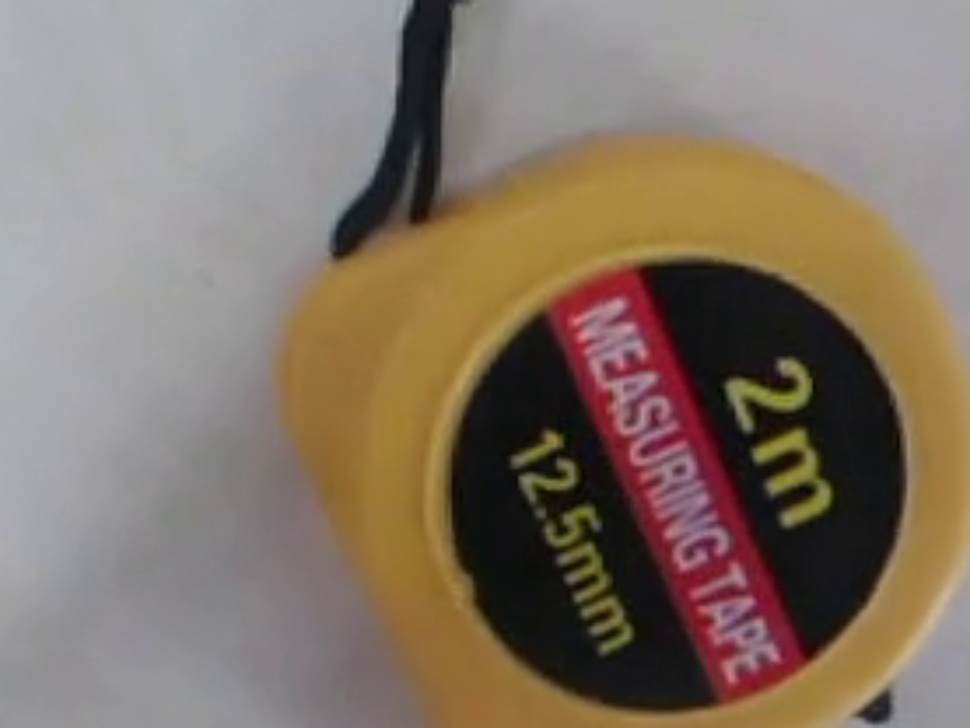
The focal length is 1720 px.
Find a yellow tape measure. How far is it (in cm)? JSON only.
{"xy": [632, 421], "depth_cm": 15.8}
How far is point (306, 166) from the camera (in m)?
0.169
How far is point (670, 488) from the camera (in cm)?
15.9
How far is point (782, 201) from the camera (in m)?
0.160
